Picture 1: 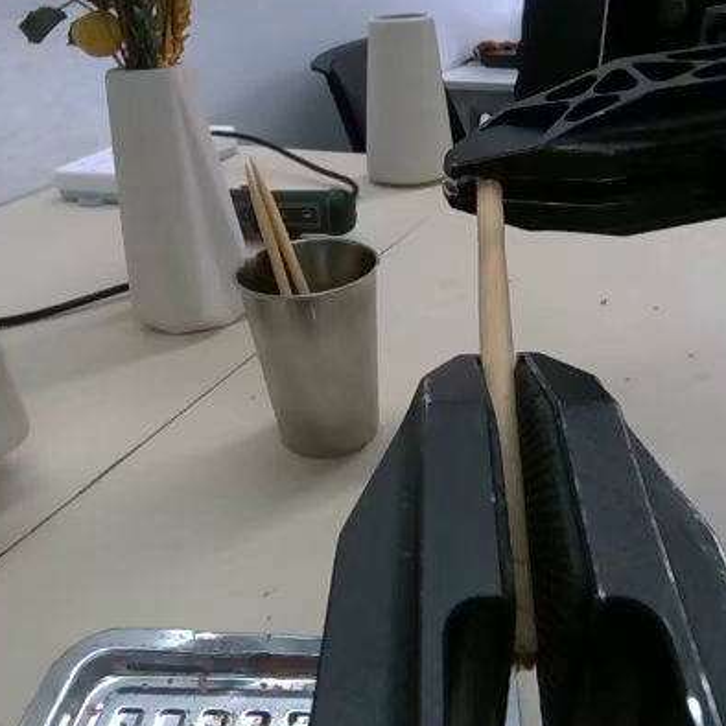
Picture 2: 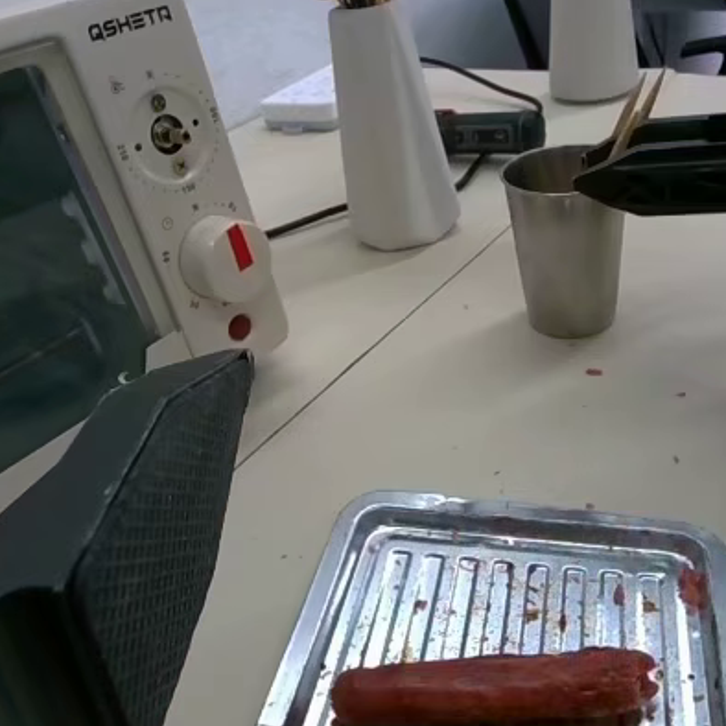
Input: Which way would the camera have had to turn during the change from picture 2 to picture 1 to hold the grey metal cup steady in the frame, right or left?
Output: left
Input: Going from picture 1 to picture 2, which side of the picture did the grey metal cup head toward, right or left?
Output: right
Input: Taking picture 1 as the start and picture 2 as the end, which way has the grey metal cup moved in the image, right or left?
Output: right
